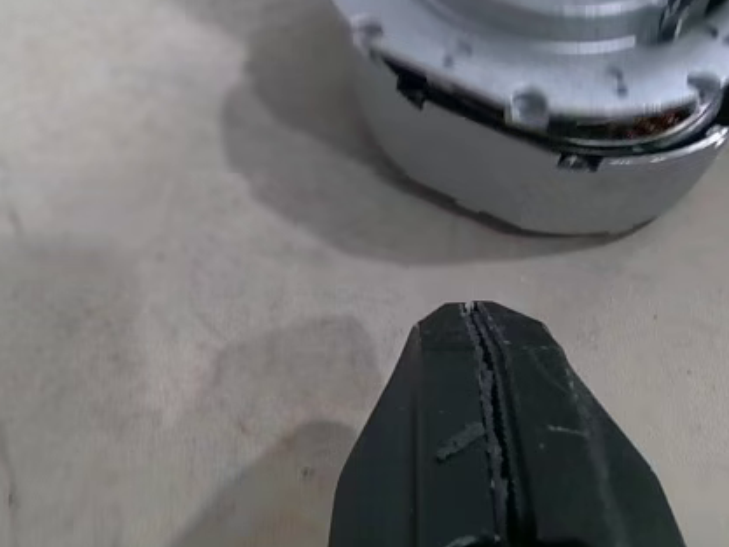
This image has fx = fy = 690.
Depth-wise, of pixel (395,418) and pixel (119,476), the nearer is pixel (395,418).
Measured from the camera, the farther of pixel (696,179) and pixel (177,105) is pixel (177,105).
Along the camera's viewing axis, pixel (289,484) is 11.3 centimetres out.
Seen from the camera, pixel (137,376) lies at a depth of 12.2 centimetres.
